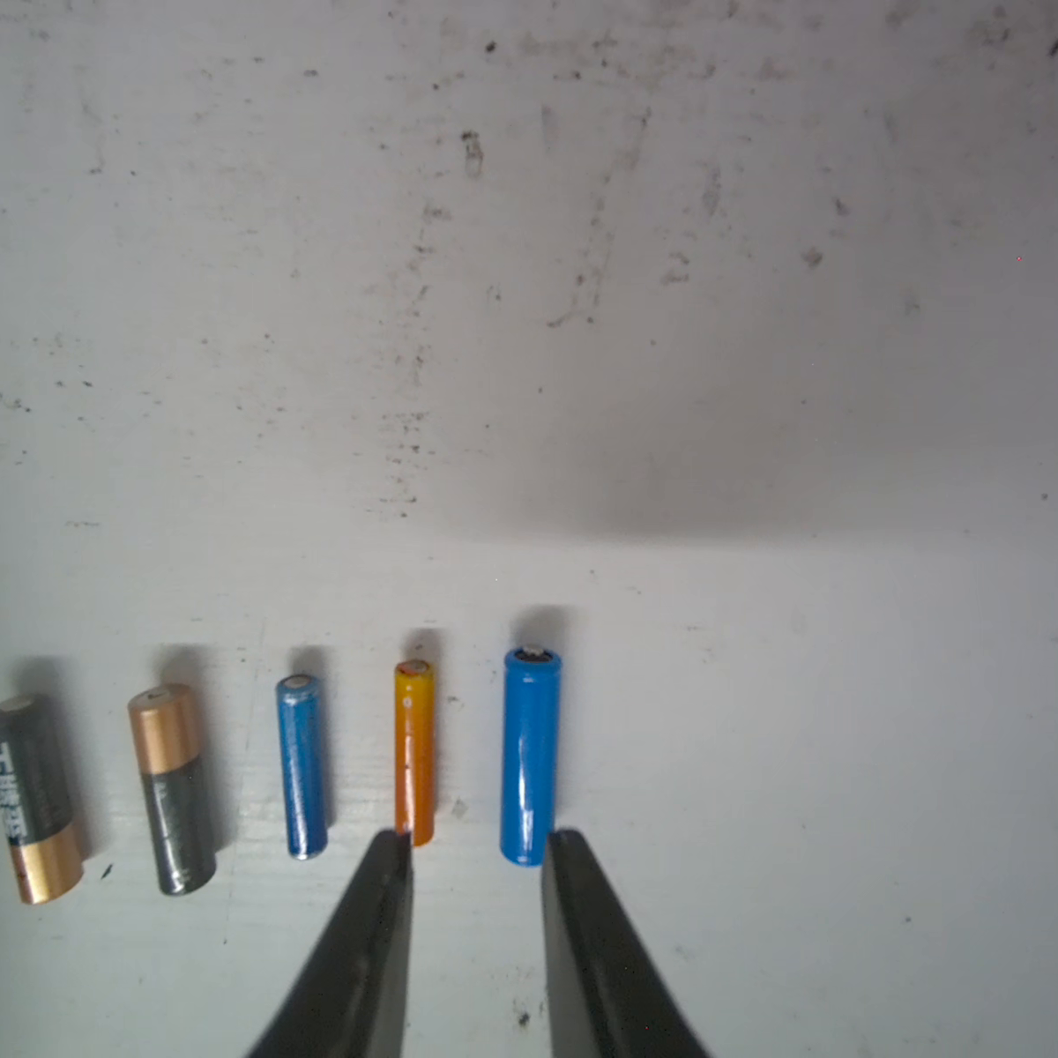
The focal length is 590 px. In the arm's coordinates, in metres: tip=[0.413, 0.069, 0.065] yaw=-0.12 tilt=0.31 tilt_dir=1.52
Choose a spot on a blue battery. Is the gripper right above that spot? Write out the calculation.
Blue battery: pixel (529, 666)
Going straight down, the gripper lands at: (471, 701)
Gap right in the image ≈ 0.014 m
Gap up in the image ≈ 0.013 m
Image right, in the arm's axes = (cos(yaw), sin(yaw)) = (cos(-0.12), sin(-0.12)) = (0.993, -0.120)
Image up, in the arm's axes = (-sin(yaw), cos(yaw)) = (0.120, 0.993)
Move = gap right × image right + gap up × image up = 0.014 × (0.993, -0.120) + 0.013 × (0.120, 0.993) = (0.015, 0.011) m
New position = tip + move = (0.413, 0.069) + (0.015, 0.011) = (0.428, 0.080) m
Length of the move = √(0.015² + 0.011²) = 0.019 m
Lined up (within 0.02 m)? 0.019 < 0.02, so yes
